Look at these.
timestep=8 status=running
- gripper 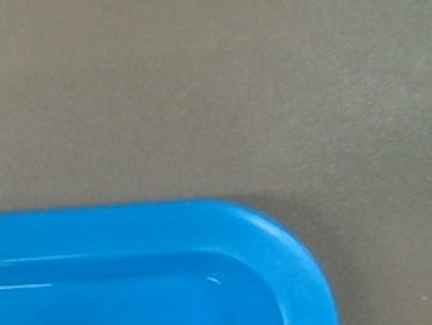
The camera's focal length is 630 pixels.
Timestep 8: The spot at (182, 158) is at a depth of 20 cm.
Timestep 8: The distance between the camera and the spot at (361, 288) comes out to 20 cm.
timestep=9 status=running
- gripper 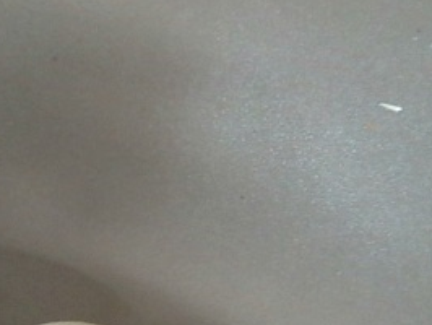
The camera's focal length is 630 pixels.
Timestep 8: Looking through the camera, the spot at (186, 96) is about 20 cm away.
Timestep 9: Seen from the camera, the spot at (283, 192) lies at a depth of 20 cm.
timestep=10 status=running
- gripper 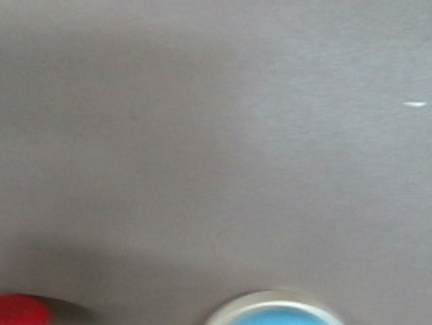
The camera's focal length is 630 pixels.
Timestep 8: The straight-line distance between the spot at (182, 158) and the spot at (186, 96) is 2 cm.
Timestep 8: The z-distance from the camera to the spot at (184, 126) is 20 cm.
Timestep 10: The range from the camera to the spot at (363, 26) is 25 cm.
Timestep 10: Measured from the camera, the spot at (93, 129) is 25 cm away.
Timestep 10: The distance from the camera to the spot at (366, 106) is 25 cm.
